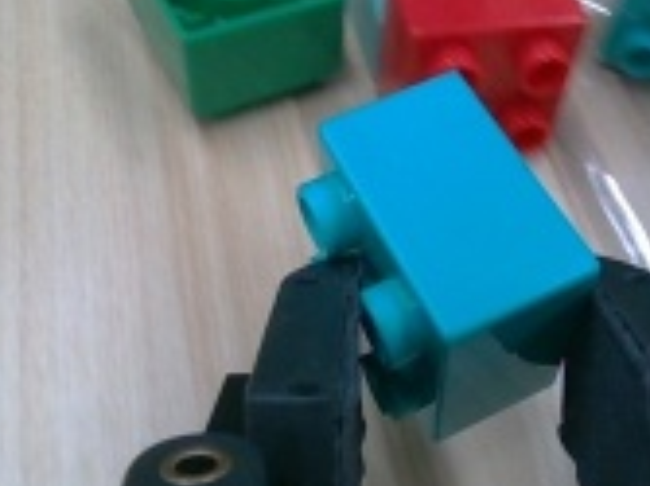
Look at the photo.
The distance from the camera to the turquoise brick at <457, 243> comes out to 3 inches.
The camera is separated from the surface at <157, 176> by 6 inches.
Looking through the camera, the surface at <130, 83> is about 7 inches away.
